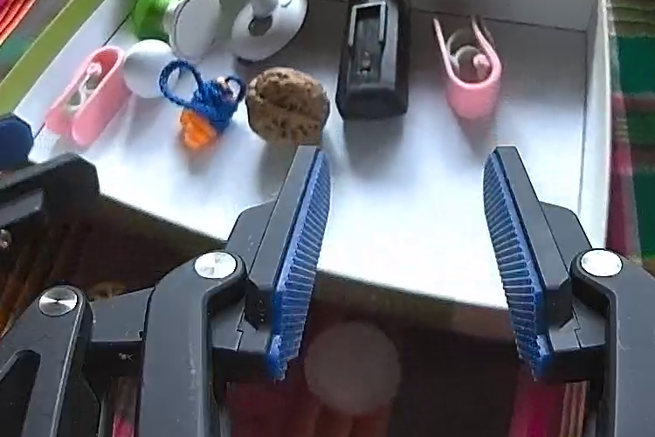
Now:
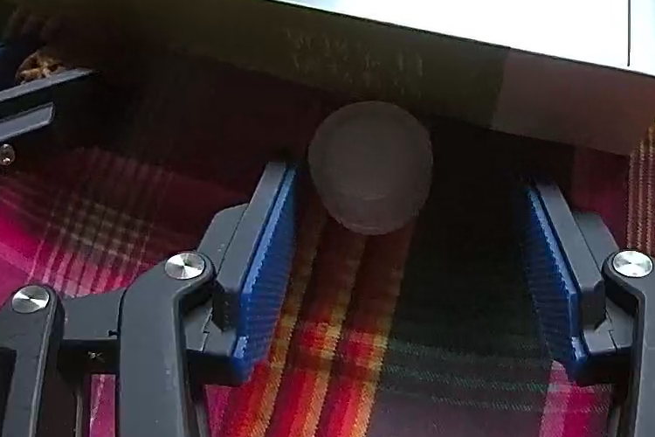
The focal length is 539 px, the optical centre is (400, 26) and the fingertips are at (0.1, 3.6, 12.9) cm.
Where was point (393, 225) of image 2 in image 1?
[372, 408]
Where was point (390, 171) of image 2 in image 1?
[366, 373]
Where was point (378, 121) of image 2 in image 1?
[354, 335]
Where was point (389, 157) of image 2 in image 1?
[365, 361]
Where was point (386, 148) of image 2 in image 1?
[362, 354]
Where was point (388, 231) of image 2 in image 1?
[368, 413]
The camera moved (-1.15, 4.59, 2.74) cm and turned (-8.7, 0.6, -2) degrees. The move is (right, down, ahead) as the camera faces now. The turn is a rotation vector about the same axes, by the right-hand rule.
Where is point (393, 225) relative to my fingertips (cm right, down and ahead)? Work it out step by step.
Match in image 1: (372, 408)
Lens distortion: too large to triangulate
Estimated depth ≈ 11.0 cm
Right of the camera ≈ -0.2 cm
Down from the camera ≈ 4.2 cm
From the fingertips = (right, down, depth) − fingertips = (-0.2, 4.2, 11.0) − (0.1, 3.6, 12.9) = (-0.3, 0.6, -1.9) cm
Between the fingers? yes
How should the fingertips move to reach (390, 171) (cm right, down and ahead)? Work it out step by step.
Match in image 1: (366, 373)
Lens distortion: too large to triangulate
Estimated depth ≈ 11.0 cm
Right of the camera = (x − centre x) × depth / focal length = (390 − 400) × 11.0 / 539 = -0.2 cm
Down from the camera = (y − centre y) × depth / focal length = (171 − 26) × 11.0 / 539 = 3.0 cm
From the fingertips = (right, down, depth) − fingertips = (-0.2, 3.0, 11.0) − (0.1, 3.6, 12.9) = (-0.3, -0.6, -1.9) cm
Between the fingers? maybe
